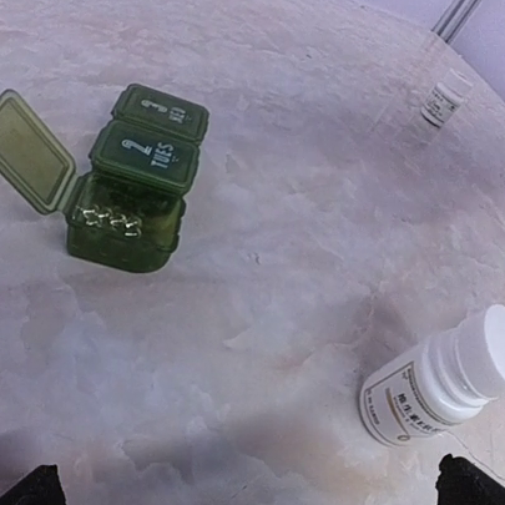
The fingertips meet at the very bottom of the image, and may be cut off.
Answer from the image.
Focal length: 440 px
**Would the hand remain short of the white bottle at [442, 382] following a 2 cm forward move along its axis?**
yes

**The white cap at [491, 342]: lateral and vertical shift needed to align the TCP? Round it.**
right 7 cm, then up 2 cm

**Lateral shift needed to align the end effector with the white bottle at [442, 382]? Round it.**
right 6 cm

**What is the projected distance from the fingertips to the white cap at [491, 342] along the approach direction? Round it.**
3 cm

